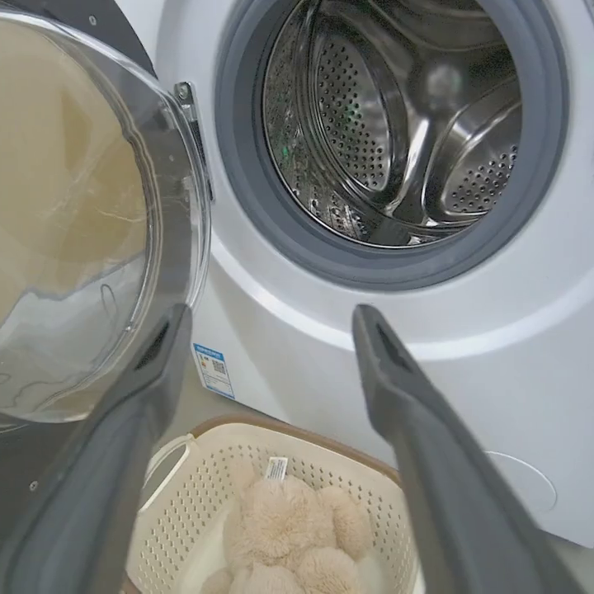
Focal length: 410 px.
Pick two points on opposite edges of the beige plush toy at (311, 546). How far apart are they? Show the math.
Actual span ~ 16.7 cm
Edge pixels: (223, 526), (361, 558)
Span in pixels = sqrt((361 - 223)**2 + (558 - 526)**2) = 142 px
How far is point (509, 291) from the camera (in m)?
0.377
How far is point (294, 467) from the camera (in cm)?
53.2
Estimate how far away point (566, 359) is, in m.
0.360
